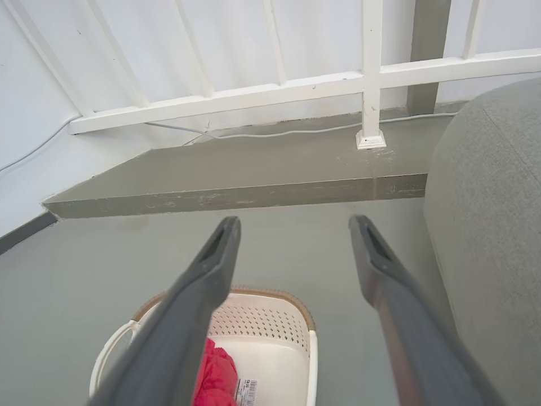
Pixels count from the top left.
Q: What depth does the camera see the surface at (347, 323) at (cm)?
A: ~48.1 centimeters
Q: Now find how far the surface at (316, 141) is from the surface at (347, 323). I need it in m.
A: ~0.512 meters
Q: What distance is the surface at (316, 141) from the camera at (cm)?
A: ~81.0 centimeters
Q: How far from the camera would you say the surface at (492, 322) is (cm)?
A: ~24.8 centimeters
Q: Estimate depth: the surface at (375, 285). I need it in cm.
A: ~8.2 centimeters
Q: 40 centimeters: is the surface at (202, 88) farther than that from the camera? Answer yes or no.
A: Yes
